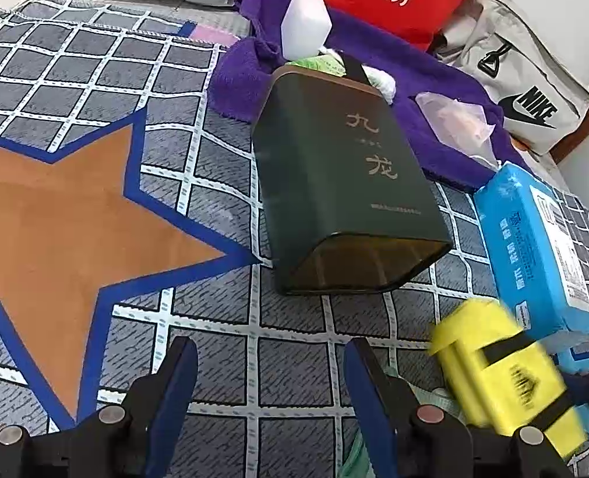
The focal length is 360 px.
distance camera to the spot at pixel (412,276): 0.199 metres
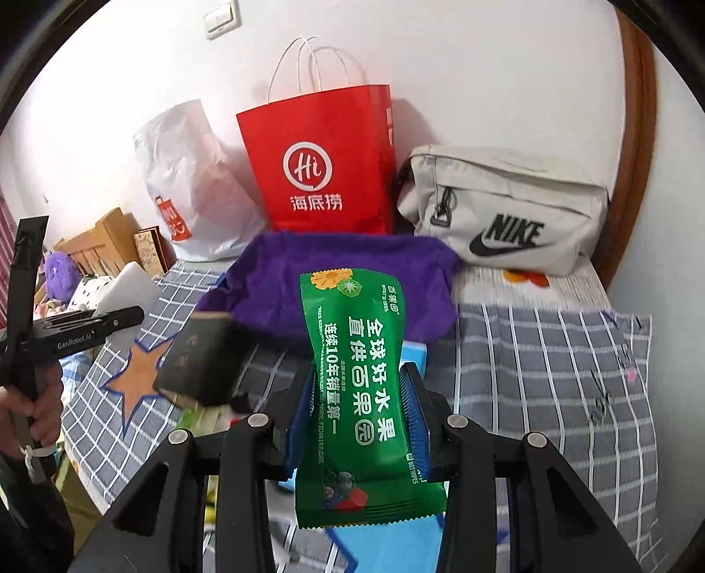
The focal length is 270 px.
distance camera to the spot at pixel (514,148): 0.379 metres
